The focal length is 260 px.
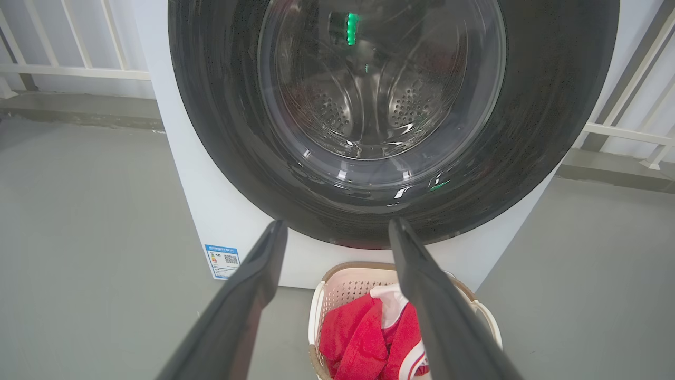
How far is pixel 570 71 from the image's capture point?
283mm

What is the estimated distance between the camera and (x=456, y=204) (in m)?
0.408

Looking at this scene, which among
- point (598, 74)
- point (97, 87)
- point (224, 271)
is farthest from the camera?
point (97, 87)

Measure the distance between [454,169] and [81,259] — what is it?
0.835 m

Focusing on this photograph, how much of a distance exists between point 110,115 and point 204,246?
94.0 centimetres

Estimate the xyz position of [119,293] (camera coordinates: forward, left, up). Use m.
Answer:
(0.540, 0.475, -0.197)

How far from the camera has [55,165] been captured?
81.1 cm

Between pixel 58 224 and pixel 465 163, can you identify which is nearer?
pixel 465 163

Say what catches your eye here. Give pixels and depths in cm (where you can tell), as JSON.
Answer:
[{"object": "green glint", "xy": [350, 27], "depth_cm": 33.0}, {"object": "perforated steel drum", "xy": [369, 105]}]

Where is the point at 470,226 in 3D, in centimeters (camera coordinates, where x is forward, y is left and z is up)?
(39.8, -20.6, -3.6)

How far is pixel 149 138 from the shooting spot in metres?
1.018

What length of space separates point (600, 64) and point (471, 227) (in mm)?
245

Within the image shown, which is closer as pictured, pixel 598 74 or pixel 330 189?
pixel 598 74

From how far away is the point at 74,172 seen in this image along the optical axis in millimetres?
799

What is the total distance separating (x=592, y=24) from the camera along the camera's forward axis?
24.5 centimetres

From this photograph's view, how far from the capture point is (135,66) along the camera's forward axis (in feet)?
3.290

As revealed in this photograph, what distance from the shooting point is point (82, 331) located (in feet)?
1.549

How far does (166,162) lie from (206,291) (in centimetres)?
57.8
